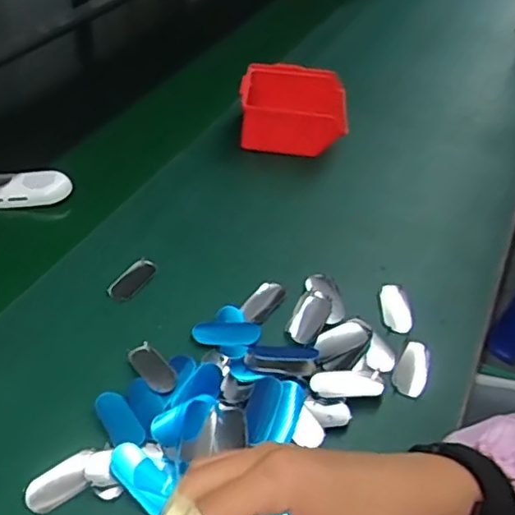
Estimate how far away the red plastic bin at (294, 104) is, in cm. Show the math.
Endpoints: (241, 109), (346, 109)
Actual span ~ 13.8 cm
Span in the image = 346 - 241 = 105 px
Focal length ~ 590 px
Distance from the camera = focal length * actual span / span in the image = 590 * 13.8 / 105 = 77.5 cm
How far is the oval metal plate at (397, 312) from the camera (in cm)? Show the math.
Endpoints: (390, 284), (400, 334)
Actual span ~ 4.8 cm
Span in the image = sqrt((400 - 390)**2 + (334 - 284)**2) = 51 px
Distance from the camera = focal length * actual span / span in the image = 590 * 4.8 / 51 = 55.5 cm
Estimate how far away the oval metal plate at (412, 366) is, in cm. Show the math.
Endpoints: (421, 343), (403, 396)
Actual span ~ 4.8 cm
Span in the image = sqrt((421 - 403)**2 + (396 - 343)**2) = 56 px
Distance from the camera = focal length * actual span / span in the image = 590 * 4.8 / 56 = 50.6 cm
